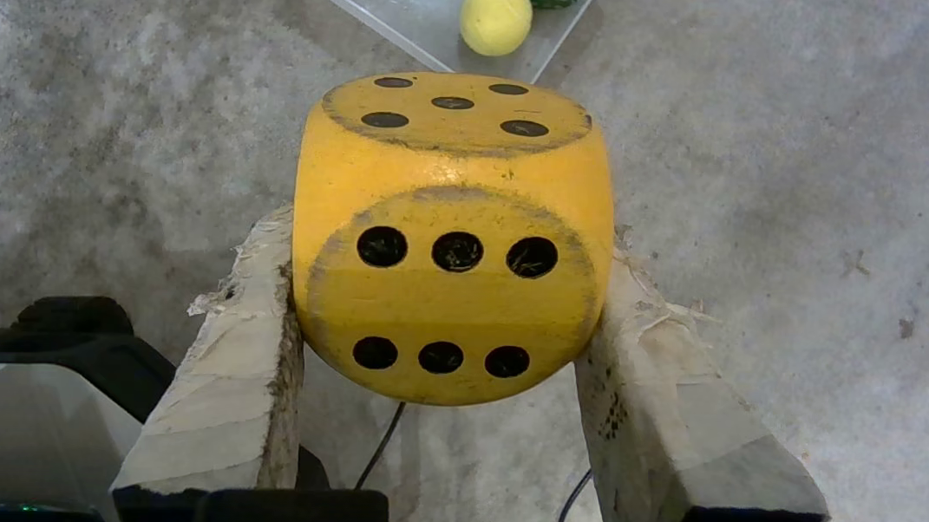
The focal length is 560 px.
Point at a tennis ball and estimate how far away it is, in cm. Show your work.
Pixel: (498, 13)
Endpoints: (461, 17), (532, 17)
Size in the image = 532 - 461 = 71 px
Physical size: about 6.3 cm
Depth = focal length * physical size / size in the image = 560 * 6.3 / 71 = 49.7 cm
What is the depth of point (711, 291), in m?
0.563
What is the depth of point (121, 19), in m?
0.560
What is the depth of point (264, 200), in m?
0.574
